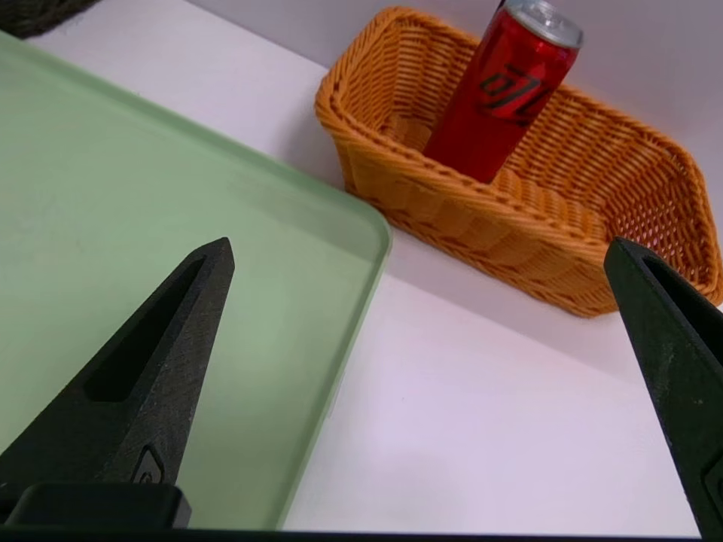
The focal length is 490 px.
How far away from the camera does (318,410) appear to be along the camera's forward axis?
0.271 m

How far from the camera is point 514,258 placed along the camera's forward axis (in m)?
0.346

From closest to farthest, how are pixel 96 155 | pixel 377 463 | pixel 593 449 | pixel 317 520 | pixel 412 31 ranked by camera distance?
1. pixel 317 520
2. pixel 377 463
3. pixel 593 449
4. pixel 96 155
5. pixel 412 31

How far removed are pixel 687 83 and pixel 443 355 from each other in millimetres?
304

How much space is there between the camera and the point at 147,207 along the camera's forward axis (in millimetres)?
318

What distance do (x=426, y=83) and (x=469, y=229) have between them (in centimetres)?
16.9

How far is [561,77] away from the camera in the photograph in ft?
0.946

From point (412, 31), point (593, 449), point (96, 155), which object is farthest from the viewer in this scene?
point (412, 31)

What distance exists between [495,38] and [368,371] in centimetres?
21.2

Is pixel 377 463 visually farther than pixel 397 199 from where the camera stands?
No

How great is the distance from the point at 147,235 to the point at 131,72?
0.172m

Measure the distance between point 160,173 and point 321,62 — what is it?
21.9cm

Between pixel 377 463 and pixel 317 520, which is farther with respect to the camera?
pixel 377 463

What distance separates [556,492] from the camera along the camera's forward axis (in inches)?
11.21

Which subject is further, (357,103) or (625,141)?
(625,141)

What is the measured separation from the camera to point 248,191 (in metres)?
0.352

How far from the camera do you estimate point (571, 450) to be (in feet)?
0.998

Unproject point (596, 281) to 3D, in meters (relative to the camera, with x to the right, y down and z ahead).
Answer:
(0.158, 0.007, 0.322)

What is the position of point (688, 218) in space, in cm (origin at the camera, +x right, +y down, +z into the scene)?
(24.8, -4.0, 36.1)

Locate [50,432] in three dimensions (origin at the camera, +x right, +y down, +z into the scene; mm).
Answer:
(-42, 22, 67)

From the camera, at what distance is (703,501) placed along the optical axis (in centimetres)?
7.8

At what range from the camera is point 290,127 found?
410 mm

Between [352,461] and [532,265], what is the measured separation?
180 millimetres
